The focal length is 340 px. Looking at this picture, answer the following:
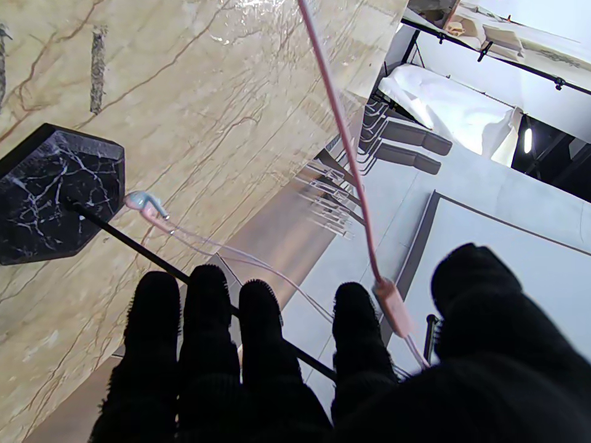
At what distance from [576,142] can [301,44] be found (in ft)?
15.452

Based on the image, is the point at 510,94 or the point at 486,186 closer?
the point at 486,186

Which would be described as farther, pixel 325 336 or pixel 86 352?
pixel 325 336

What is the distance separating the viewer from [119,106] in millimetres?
218

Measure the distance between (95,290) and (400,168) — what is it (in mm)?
904

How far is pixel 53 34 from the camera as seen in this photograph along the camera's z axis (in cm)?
16.1

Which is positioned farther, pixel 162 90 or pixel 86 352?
pixel 86 352

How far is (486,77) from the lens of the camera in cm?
388.0

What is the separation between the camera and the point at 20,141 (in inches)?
6.78

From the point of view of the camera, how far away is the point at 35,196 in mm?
180

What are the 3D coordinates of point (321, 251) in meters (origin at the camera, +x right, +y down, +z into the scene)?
(0.050, 0.060, 0.661)

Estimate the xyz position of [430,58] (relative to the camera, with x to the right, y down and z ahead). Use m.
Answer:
(1.537, -1.870, 3.932)

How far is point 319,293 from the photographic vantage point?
0.590 meters

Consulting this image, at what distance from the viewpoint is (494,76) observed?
3857 millimetres

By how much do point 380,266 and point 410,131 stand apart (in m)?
0.633

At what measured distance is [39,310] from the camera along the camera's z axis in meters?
0.247

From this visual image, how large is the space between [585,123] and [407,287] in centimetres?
437.0
